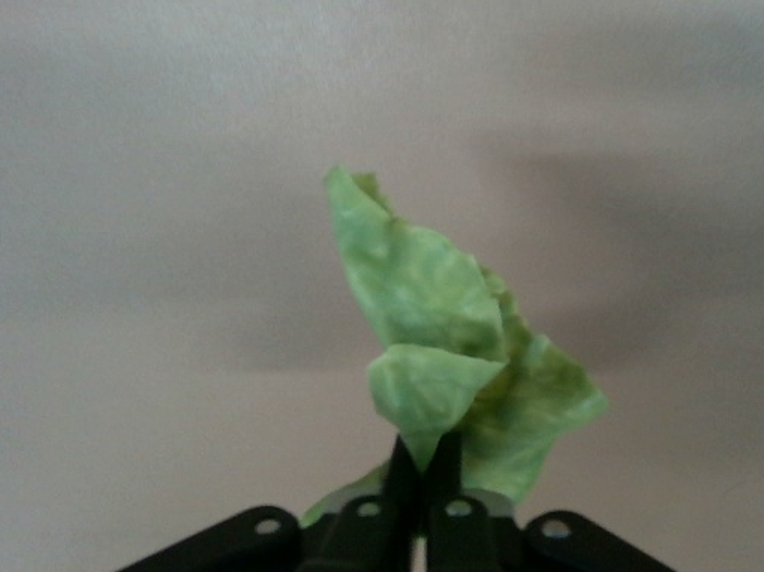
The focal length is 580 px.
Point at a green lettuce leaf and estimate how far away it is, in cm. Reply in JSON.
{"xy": [465, 367], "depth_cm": 13.8}
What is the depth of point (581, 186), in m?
0.299
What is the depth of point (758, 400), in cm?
33.8
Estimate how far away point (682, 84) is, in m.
0.278
